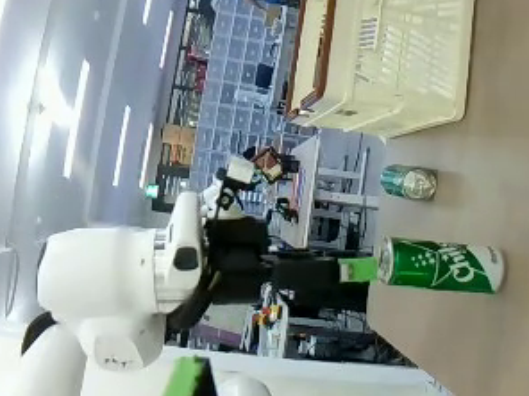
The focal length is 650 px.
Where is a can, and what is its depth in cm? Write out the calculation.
Position in the image: (411, 263)
Opposite edges: (378, 260), (503, 271)
Span in pixels = sqrt((503 - 378)^2 + (271 - 260)^2) = 125 px
Real span: about 13.9 cm
Depth = focal length * real span / span in pixels = 650 * 13.9 / 125 = 72.3 cm
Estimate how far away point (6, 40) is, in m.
3.28
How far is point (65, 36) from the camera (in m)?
4.15
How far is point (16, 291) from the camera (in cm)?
366.8
